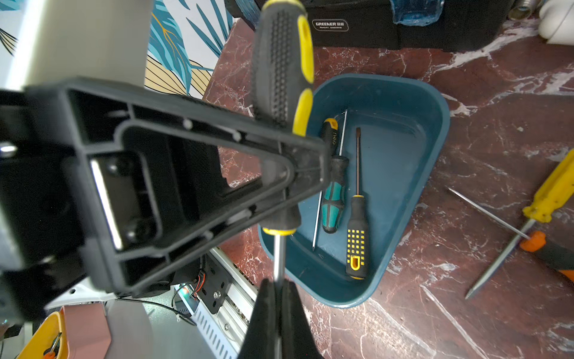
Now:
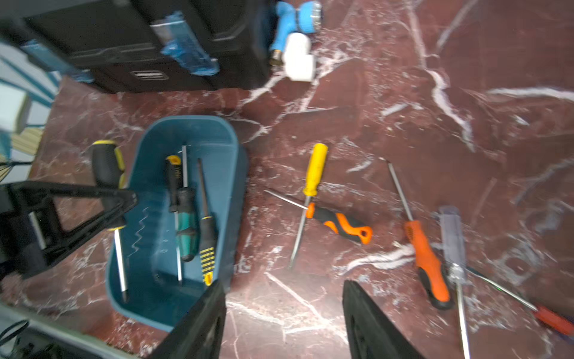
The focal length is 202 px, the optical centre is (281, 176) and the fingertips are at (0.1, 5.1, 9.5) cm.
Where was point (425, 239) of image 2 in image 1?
out of view
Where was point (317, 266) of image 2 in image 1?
[516, 317]
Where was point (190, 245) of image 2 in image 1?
[336, 218]
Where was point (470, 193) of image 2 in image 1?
out of view
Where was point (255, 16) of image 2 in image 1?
out of view
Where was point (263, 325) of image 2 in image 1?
[405, 340]
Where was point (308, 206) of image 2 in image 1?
[529, 234]
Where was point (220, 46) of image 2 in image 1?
out of view
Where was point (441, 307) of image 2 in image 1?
out of view
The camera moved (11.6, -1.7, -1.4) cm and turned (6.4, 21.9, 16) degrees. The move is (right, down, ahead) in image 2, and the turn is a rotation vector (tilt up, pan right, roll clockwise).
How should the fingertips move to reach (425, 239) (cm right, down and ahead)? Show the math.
In image 1: out of view, so can't triangulate
Depth ~ 22.1 cm
Right of the camera ~ 15.8 cm
Down from the camera ~ 6.4 cm
Offset = (right, down, depth) - fingertips = (15.8, 6.4, 22.1) - (0.1, 5.1, 9.5) = (15.7, 1.3, 12.6) cm
Is that point where the fingertips would close? no
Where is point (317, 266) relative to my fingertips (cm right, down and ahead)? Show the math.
In image 1: (516, 317)
Lens distortion: small
Corrected for the turn = (516, 317) rotated by (-6.4, -21.9, -16) degrees = (416, 258)
Shift in x = 416 - 317 = 99 px
Pixels from centre = 416 - 281 = 135 px
Depth = (focal length * move right - pixels from centre * move ahead) / shift = (202 * 11.6 - 135 * (-1.4)) / 99 = (2343.2 - (-189)) / 99 = 2532.2 / 99 = 25.6 cm
Right of the camera ~ 4.5 cm
Down from the camera ~ 10.6 cm
Offset = (right, down, depth) - fingertips = (4.5, 10.6, 25.6) - (0.1, 5.1, 9.5) = (4.4, 5.5, 16.1) cm
Is that point where the fingertips would close? no
